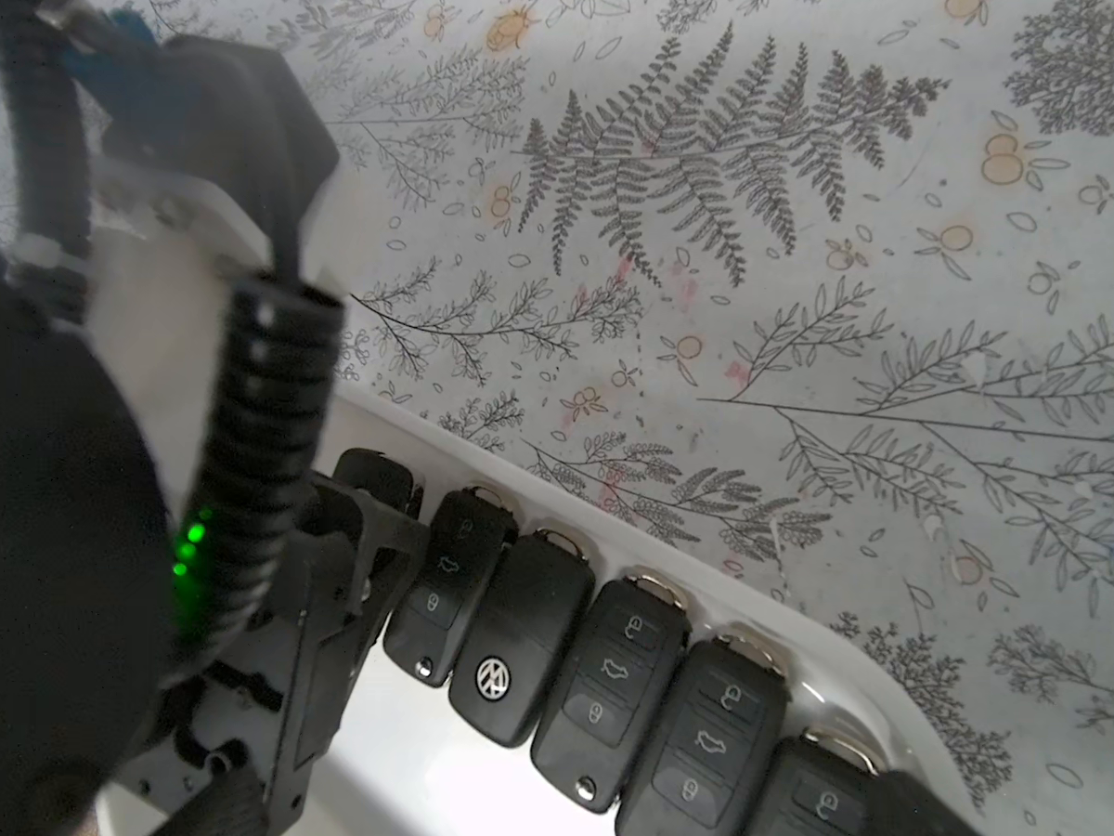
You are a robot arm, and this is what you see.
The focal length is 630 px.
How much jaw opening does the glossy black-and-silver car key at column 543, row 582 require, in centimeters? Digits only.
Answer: 3.4
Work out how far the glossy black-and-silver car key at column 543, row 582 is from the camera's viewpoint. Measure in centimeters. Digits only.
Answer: 21.2
